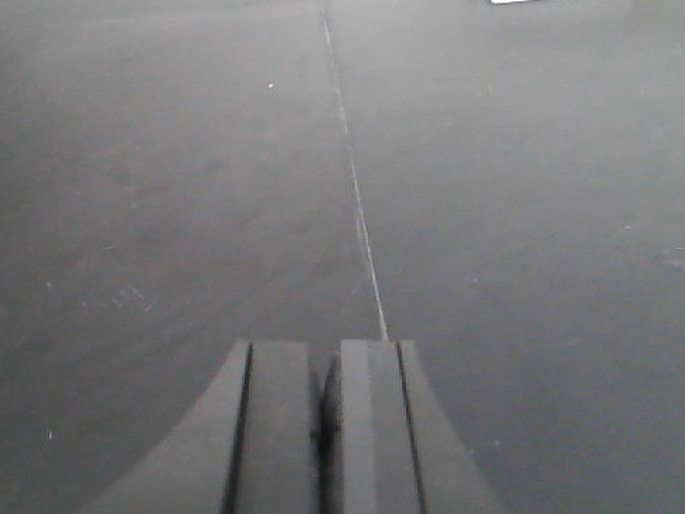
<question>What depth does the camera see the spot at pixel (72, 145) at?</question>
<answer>about 45.4 centimeters</answer>
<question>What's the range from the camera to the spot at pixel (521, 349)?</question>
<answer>about 29.7 centimeters</answer>
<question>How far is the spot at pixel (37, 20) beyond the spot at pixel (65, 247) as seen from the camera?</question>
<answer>about 26.8 centimeters</answer>
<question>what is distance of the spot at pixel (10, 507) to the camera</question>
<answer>about 24.8 centimeters</answer>
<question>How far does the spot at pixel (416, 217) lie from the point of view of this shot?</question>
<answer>about 37.1 centimeters</answer>
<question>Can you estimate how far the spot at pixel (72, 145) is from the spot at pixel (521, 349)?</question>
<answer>about 31.7 centimeters</answer>
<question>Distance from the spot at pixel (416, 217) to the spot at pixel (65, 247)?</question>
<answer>about 18.6 centimeters</answer>
